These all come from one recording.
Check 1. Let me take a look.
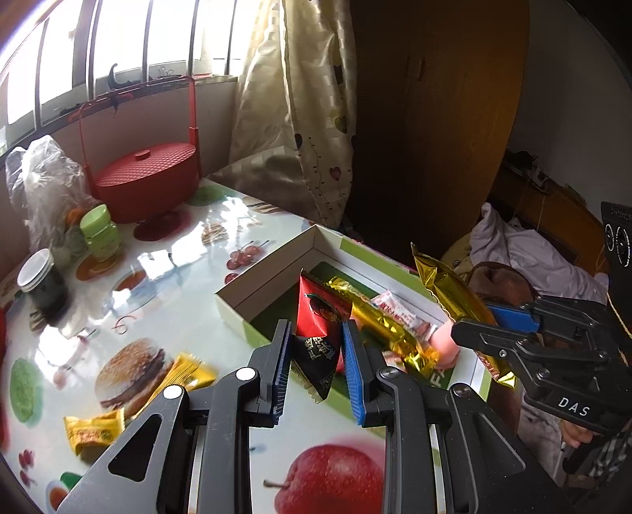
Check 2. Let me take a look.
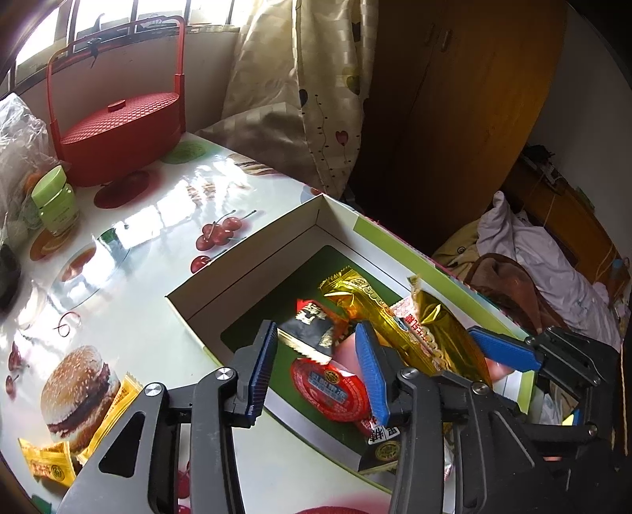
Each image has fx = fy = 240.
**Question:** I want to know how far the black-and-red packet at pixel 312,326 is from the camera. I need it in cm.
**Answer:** 12.3 centimetres

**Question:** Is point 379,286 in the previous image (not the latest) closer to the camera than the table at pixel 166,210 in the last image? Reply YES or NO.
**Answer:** NO

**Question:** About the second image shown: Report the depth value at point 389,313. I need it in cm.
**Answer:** 14.9 centimetres

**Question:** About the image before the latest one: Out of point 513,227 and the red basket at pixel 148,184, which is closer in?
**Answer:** the red basket at pixel 148,184

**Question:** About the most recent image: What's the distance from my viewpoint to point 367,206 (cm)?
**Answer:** 96.4 centimetres

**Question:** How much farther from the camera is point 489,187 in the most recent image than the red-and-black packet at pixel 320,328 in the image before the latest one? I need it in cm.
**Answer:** 54.8 centimetres

